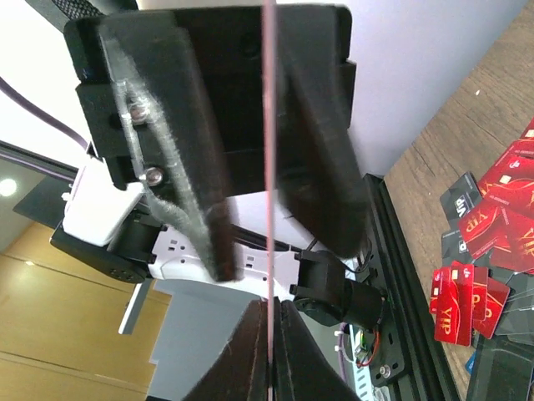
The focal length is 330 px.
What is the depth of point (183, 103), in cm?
6.9
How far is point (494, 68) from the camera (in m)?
0.438
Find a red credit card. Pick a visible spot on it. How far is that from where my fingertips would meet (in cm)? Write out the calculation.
Where the fingertips would meet: at (270, 318), depth ≈ 9.5 cm
Red credit card: at (497, 291), depth ≈ 31.3 cm
Ahead = object depth − fingertip depth = 31.3 − 9.5 = 21.8 cm
Right of the fingertips ≈ 22.4 cm
Down from the fingertips ≈ 5.4 cm
Straight-line distance = √(ahead² + right² + down²) = √(21.8² + 22.4² + 5.4²) = 31.7 cm
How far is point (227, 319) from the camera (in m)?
3.344
